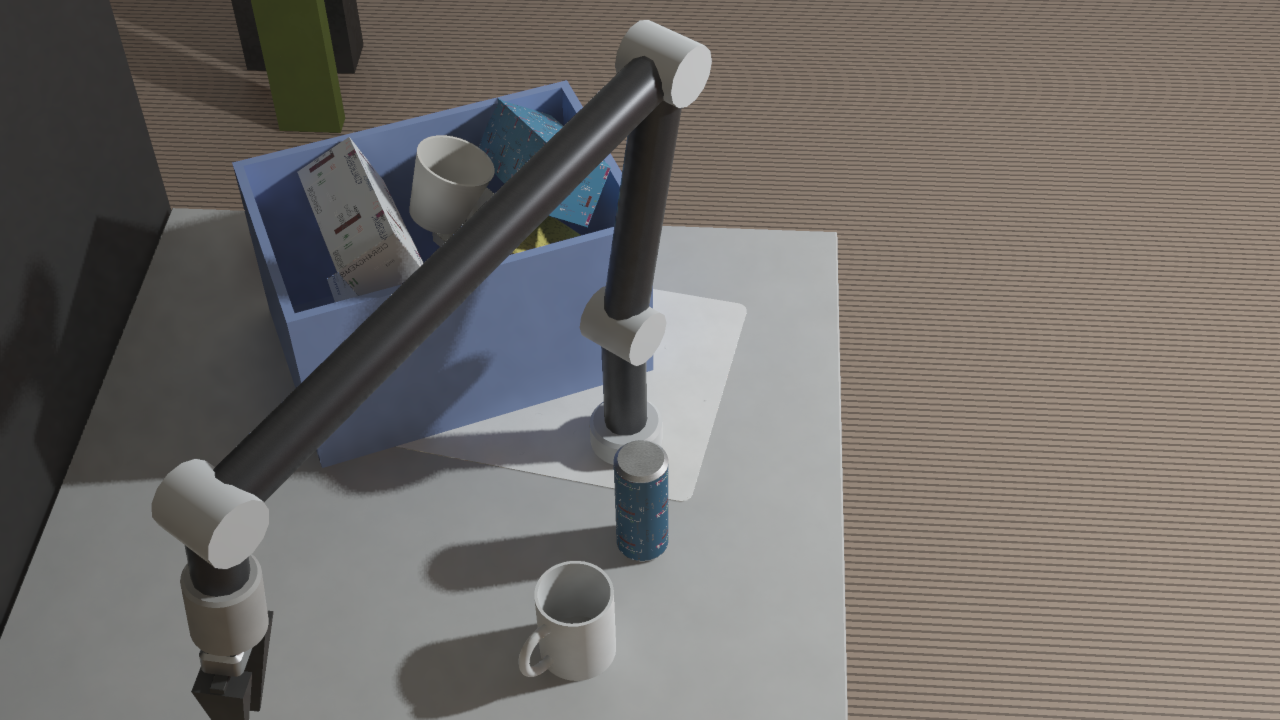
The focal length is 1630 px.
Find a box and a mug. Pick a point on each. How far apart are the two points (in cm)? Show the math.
Box: at (359, 220), depth ≈ 164.1 cm
Mug: at (572, 604), depth ≈ 157.8 cm
Offset in the image plane ≈ 43.6 cm
Depth offset = 164.1 − 157.8 = 6.3 cm
Distance = √(offset in the image plane² + depth offset²) = √(43.6² + 6.3²) = 44.1 cm
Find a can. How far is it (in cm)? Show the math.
Pixel: (641, 500)
Edges: (615, 500), (668, 500)
Span in the image = 668 − 615 = 53 px
Actual span ≈ 5.1 cm
Distance from the camera = focal length × actual span / span in the image = 1630 × 5.1 / 53 = 156.8 cm
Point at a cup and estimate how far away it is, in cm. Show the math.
Pixel: (441, 195)
Edges: (413, 180), (483, 189)
Span in the image = √((483 − 413)² + (189 − 180)²) = 71 px
Actual span ≈ 7.5 cm
Distance from the camera = focal length × actual span / span in the image = 1630 × 7.5 / 71 = 172.2 cm
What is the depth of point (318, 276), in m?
1.879
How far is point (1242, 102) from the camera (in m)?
3.189
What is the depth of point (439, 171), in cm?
176.9
